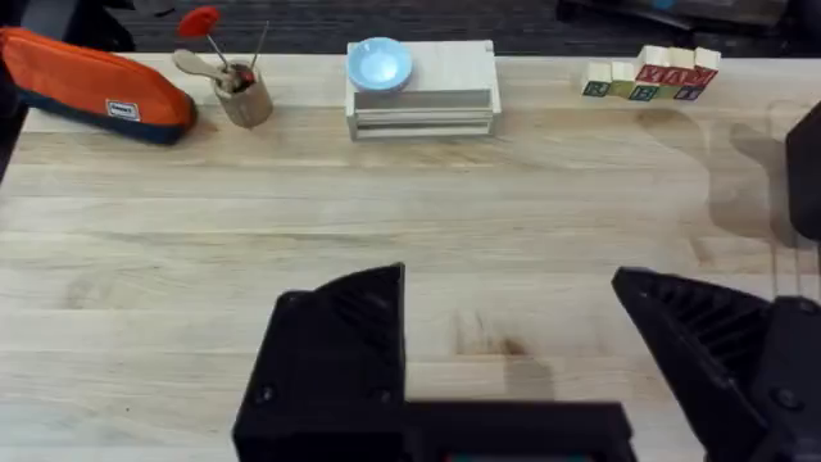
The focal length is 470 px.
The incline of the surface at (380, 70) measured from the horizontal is 2 deg.
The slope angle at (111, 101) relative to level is 66 deg.
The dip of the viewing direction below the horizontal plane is 67 deg.
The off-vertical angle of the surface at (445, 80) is 89 deg.
